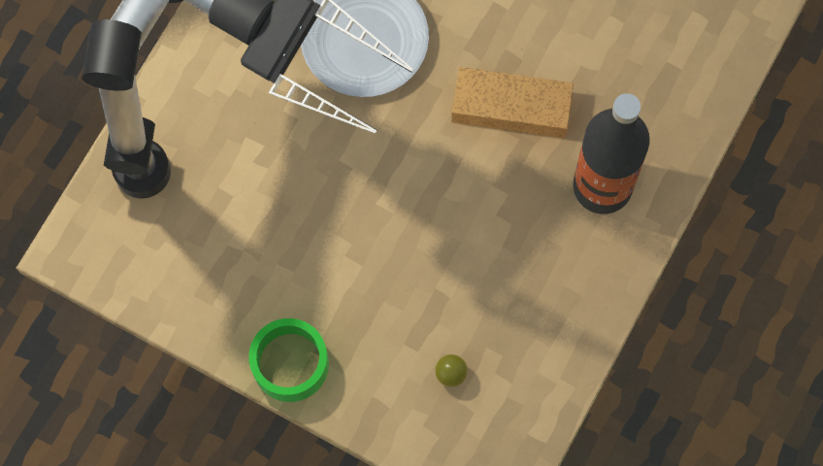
the plate near x=357, y=60 distance from lens: 2.42 m.
measured depth of the bottle near x=611, y=156: 2.17 m.
z offset the spot at x=36, y=301 from the spot at x=287, y=395: 0.81 m.
the spot at x=497, y=96 depth value: 2.37 m.
estimated depth of the ball near x=451, y=370: 2.27 m.
distance between the plate near x=357, y=60 and the bottle near x=611, y=156: 0.41 m.
distance camera to the spot at x=437, y=335: 2.33 m.
direct distance the ball near x=451, y=370–the spot at x=497, y=96: 0.35 m.
